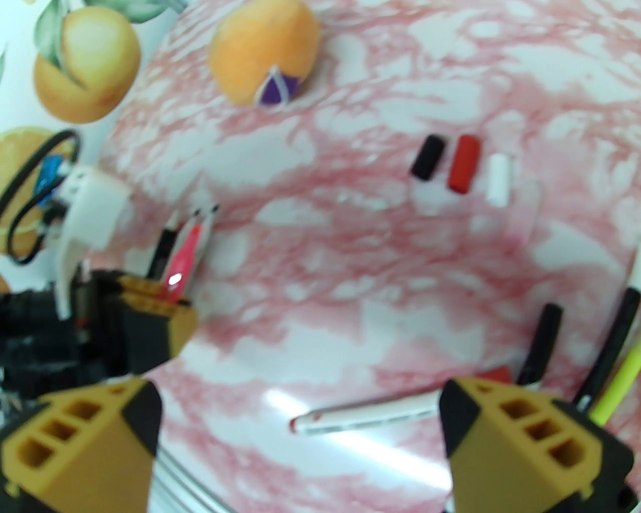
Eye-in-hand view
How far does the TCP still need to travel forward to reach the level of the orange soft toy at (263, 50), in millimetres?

211

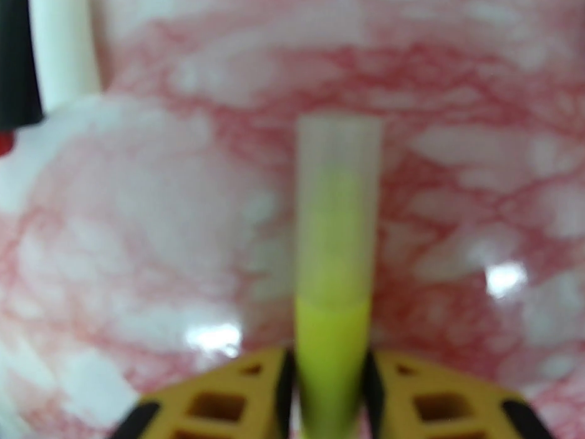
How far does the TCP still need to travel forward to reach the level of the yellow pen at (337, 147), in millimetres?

9

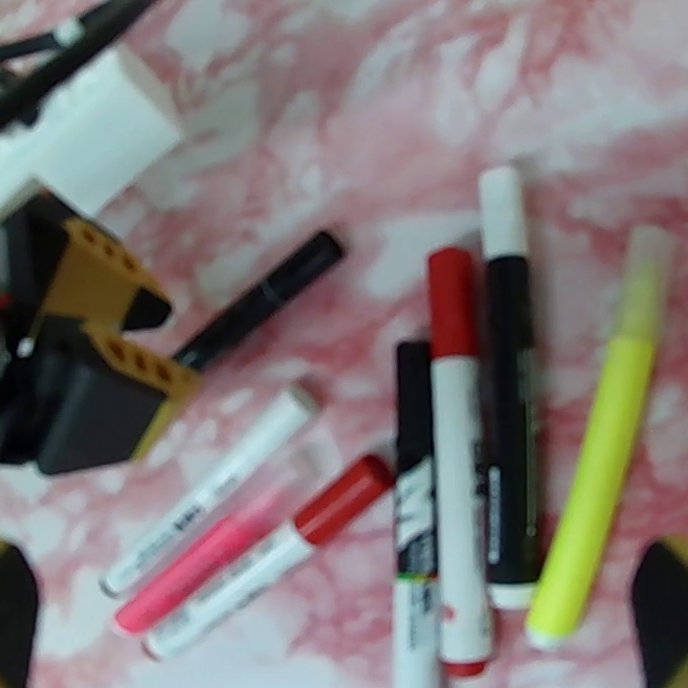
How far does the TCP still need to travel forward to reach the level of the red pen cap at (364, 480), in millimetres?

111

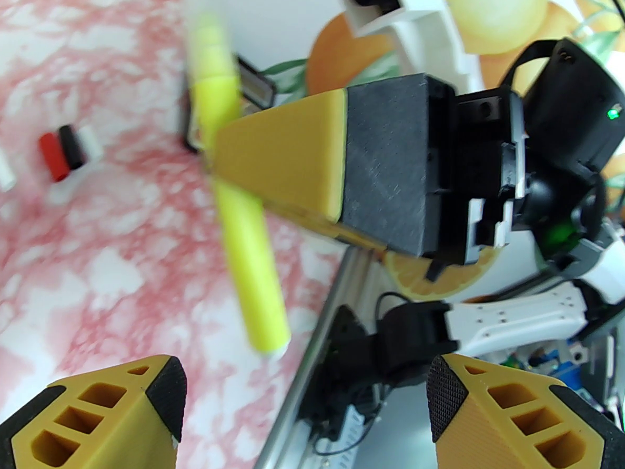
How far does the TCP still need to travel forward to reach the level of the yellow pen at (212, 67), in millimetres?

50

